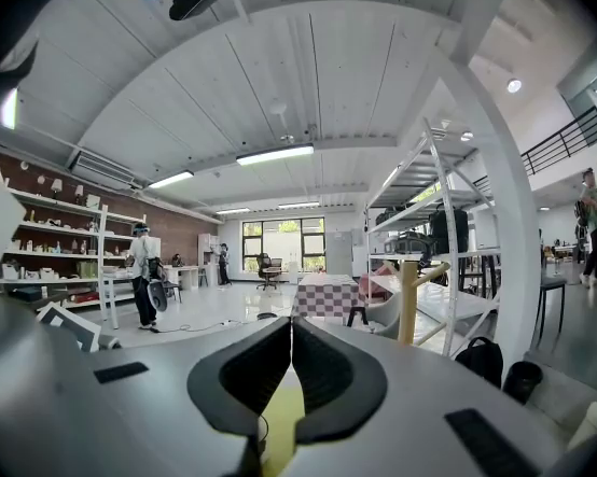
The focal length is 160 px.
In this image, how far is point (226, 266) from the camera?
481.5 cm

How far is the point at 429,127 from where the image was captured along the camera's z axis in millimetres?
827

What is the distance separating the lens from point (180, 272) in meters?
4.300

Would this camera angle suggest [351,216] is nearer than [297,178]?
No

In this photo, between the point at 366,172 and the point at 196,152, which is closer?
the point at 196,152

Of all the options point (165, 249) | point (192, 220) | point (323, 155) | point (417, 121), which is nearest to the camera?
point (417, 121)

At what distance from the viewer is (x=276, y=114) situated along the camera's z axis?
1.884 metres

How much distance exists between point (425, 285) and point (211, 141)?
12.277 feet

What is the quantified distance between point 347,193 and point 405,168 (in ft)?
9.646

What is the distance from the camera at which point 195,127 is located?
73.77 inches

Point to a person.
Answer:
[147,270]

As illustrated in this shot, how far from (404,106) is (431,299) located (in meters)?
2.353

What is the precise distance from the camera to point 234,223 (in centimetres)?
483.5

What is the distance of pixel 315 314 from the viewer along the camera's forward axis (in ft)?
5.180

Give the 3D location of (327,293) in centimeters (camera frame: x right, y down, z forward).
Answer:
(29.0, 55.6, 158.1)

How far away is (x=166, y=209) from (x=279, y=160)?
147.90 inches

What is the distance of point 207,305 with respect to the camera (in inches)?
122.76

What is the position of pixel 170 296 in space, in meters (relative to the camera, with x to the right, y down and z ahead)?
(-3.173, 1.439, 3.273)
